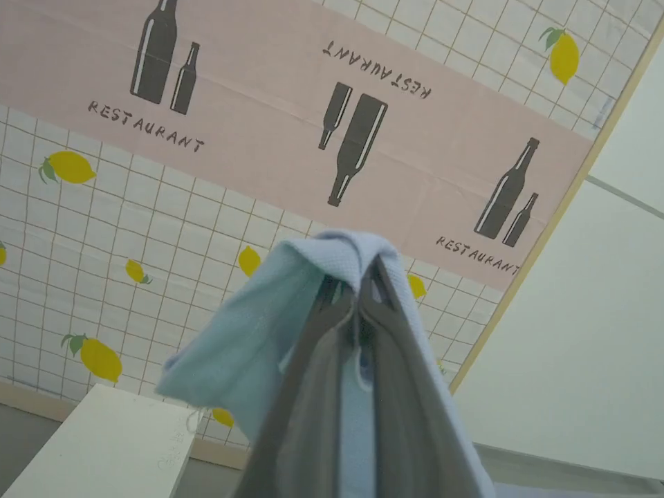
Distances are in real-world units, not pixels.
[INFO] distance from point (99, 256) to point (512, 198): 28.1 inches
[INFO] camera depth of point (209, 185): 21.3 inches
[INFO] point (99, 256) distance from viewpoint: 22.8 inches
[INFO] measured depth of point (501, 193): 22.2 inches
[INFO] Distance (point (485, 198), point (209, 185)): 18.0 inches
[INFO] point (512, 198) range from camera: 22.4 inches
